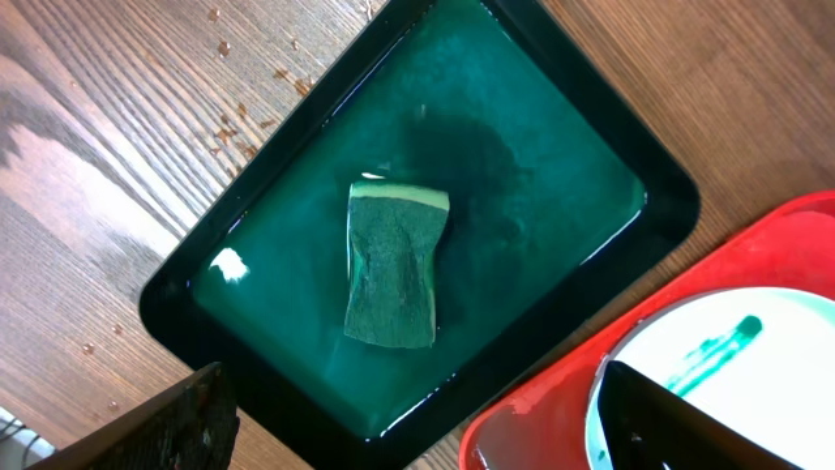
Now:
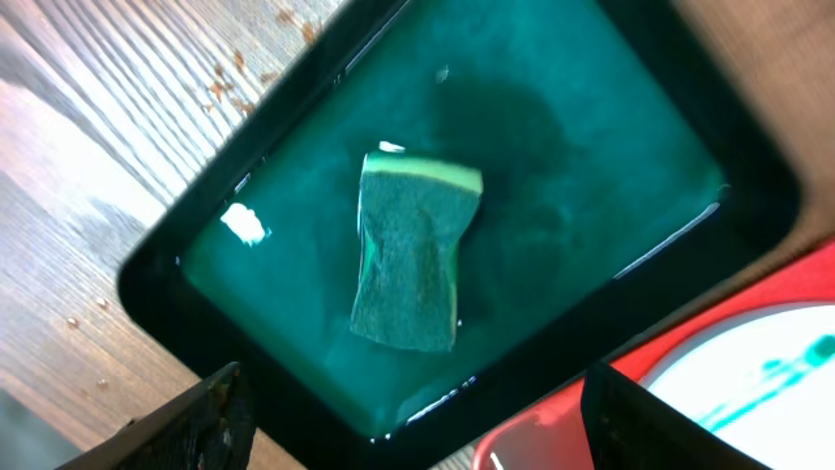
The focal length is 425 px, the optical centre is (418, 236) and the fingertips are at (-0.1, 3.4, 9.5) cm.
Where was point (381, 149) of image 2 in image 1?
[364, 178]
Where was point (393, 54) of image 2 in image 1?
[370, 101]
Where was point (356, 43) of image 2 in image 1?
[340, 94]
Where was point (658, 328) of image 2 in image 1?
[608, 317]
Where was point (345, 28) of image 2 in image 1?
[330, 82]
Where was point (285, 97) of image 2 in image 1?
[283, 139]
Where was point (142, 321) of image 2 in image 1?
[160, 338]
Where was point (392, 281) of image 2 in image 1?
[378, 289]
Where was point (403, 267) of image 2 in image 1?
[387, 275]
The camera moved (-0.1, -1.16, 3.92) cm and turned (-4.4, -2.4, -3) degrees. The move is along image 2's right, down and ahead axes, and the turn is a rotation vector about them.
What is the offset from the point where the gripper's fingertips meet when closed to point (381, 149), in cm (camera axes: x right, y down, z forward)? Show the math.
Same point in image 1: (364, 178)
Lens distortion: small
Without the rotation = (364, 178) rotated by (4.4, 2.4, 3) degrees = (385, 142)
Shift in y = 142 − 149 = -7 px, too small to triangulate
Estimated depth ≈ 21.1 cm
Right of the camera = (x − centre x) × depth ÷ focal length = (381 − 418) × 21.1 ÷ 425 = -1.8 cm
Down from the camera = (y − centre y) × depth ÷ focal length = (149 − 236) × 21.1 ÷ 425 = -4.3 cm
From the fingertips = (right, down, depth) − fingertips = (-1.8, -4.3, 21.1) − (-0.1, 3.4, 9.5) = (-1.7, -7.7, 11.6) cm
Between the fingers? no
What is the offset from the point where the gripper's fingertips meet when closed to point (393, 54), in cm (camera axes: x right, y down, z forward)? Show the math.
Same point in image 1: (370, 101)
Lens distortion: small
Without the rotation = (370, 101) rotated by (4.4, 2.4, 3) degrees = (395, 63)
Shift in y = 63 − 54 = 9 px, too small to triangulate
Estimated depth ≈ 19.7 cm
Right of the camera = (x − centre x) × depth ÷ focal length = (393 − 418) × 19.7 ÷ 425 = -1.2 cm
Down from the camera = (y − centre y) × depth ÷ focal length = (54 − 236) × 19.7 ÷ 425 = -8.4 cm
From the fingertips = (right, down, depth) − fingertips = (-1.2, -8.4, 19.7) − (-0.1, 3.4, 9.5) = (-1.1, -11.8, 10.2) cm
Between the fingers? no
